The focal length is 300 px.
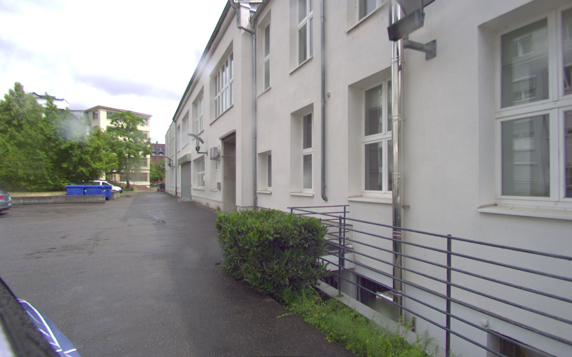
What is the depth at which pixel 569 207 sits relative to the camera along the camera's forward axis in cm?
336

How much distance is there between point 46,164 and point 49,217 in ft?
55.5

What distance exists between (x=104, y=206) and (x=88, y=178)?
47.3 ft

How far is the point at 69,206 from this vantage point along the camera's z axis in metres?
18.3

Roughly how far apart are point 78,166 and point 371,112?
1171 inches

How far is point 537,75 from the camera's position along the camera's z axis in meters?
4.27

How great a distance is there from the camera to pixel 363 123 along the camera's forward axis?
21.7ft

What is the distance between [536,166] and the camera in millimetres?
4216

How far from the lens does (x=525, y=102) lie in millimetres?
3831

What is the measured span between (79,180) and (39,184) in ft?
11.0

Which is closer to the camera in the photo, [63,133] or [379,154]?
[379,154]

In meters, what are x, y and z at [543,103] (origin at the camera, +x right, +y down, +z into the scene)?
(3.24, -0.89, 3.67)

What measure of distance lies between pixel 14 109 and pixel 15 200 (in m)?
26.6

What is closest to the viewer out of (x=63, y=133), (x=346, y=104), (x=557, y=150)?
(x=557, y=150)

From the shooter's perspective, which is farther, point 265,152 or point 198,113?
point 198,113

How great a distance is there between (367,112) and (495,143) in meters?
2.93

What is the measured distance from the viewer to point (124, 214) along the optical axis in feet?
45.3

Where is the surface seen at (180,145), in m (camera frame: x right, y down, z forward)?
(-10.19, -3.14, 29.84)

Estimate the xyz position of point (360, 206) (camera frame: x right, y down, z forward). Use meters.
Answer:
(1.63, 0.58, 6.15)

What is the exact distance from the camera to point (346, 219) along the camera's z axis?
6.49 meters

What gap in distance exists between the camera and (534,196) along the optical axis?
12.3 feet

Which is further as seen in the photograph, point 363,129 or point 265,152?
point 265,152

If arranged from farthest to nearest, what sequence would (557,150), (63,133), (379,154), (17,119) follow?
(17,119) → (63,133) → (379,154) → (557,150)
